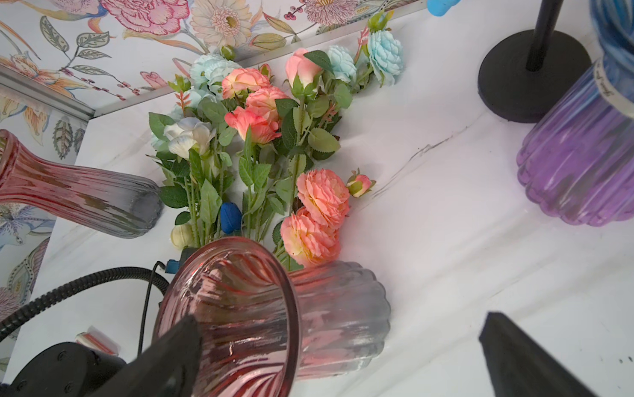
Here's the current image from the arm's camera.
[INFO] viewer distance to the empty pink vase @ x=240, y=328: 199 mm.
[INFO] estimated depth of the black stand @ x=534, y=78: 299 mm.
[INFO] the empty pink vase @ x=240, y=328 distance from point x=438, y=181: 260 mm.
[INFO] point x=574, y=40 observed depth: 285 mm.
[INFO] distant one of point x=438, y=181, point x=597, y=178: Point x=438, y=181.
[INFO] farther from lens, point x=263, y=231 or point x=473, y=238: Point x=263, y=231.
